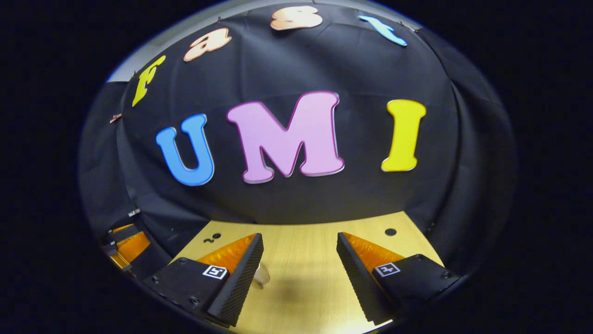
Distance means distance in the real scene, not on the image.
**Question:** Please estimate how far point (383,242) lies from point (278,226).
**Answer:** Somewhere around 0.492 meters.

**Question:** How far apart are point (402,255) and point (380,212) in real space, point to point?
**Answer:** That's roughly 0.272 meters.

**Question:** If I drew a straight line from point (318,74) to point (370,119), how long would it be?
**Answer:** Looks like 0.236 meters.

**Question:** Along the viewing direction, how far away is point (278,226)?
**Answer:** That's 0.671 meters.

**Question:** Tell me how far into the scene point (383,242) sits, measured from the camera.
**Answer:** Depth: 0.453 meters.

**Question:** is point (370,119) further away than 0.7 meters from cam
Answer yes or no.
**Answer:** No.

